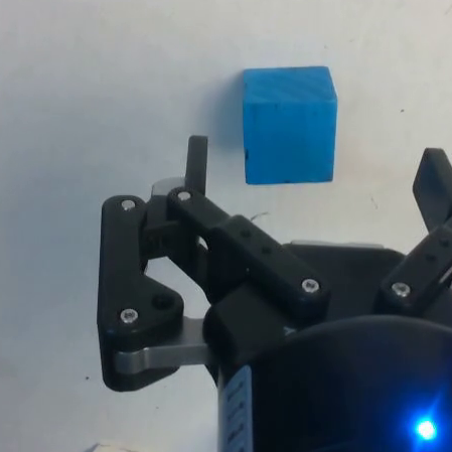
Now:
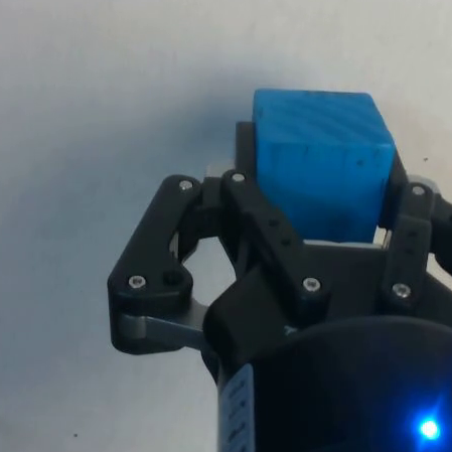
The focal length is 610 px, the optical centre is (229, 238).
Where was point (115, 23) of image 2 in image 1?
out of view
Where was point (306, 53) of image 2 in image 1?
[289, 11]
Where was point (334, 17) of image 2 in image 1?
out of view
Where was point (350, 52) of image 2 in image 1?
[330, 10]
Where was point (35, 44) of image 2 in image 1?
[43, 7]
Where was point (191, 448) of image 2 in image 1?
[194, 389]
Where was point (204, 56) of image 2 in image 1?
[196, 15]
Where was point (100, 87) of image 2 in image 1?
[102, 45]
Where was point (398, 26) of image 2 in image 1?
out of view
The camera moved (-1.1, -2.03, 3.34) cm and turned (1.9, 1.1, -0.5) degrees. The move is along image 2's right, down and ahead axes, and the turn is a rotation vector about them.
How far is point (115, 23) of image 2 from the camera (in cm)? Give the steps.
Same point in image 1: out of view, so can't triangulate
Estimated depth ≈ 30.0 cm
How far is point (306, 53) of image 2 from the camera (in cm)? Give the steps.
Same point in image 1: (289, 11)
Lens distortion: small
Corrected for the turn = (289, 11) rotated by (-1.9, -1.1, 0.5) degrees = (278, 35)
Disparity in x = 278 − 306 = -28 px
Pixels from centre = 278 − 229 = 49 px
Depth = (focal length × move right − pixels from centre × move ahead) / disparity = (610 × (-1.1) − 49 × 3.34) / (-28) = (-671 − 163.66) / (-28) = -834.66 / (-28) = 29.8 cm
